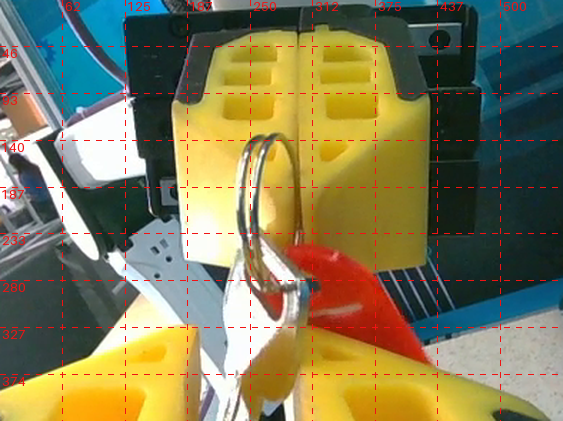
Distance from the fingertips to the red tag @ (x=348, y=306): 20 millimetres.
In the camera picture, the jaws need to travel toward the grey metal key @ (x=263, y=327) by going up.
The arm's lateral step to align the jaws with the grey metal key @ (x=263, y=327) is 3 millimetres to the right.
